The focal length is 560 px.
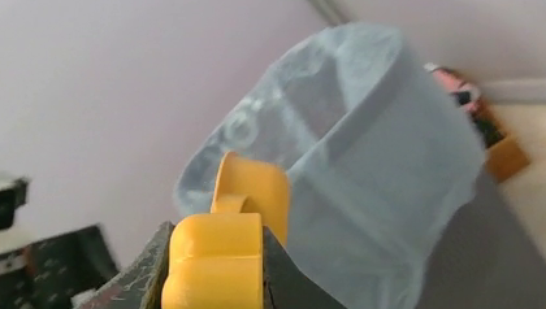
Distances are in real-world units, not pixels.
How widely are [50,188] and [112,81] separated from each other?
0.20 meters

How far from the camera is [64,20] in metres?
0.85

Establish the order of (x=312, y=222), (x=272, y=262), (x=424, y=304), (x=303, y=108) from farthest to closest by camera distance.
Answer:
(x=303, y=108) > (x=424, y=304) > (x=312, y=222) > (x=272, y=262)

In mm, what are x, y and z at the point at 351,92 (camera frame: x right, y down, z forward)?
(73, -58, 533)

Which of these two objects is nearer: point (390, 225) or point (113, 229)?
point (390, 225)

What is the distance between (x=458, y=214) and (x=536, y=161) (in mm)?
285

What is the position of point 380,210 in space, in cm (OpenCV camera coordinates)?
(8.0, 4.3, 43.0)

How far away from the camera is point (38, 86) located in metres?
0.84

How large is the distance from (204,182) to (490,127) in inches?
15.00

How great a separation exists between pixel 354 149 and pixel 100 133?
0.57 m

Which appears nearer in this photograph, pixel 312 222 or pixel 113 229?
pixel 312 222

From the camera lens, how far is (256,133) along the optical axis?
2.044ft

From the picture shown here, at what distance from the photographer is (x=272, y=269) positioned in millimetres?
113

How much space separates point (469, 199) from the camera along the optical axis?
0.45 meters

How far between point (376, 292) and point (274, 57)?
611 millimetres

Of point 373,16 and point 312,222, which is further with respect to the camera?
point 373,16

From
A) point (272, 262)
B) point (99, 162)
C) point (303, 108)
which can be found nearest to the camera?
point (272, 262)

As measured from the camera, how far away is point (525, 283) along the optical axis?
540 mm

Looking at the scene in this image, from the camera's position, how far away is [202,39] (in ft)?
3.08

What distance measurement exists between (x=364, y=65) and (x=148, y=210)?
1.753 ft

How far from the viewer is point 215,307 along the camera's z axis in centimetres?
10.0

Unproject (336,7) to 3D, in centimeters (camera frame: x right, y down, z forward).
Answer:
(11.1, -26.3, 101.3)

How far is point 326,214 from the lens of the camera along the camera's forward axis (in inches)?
16.66
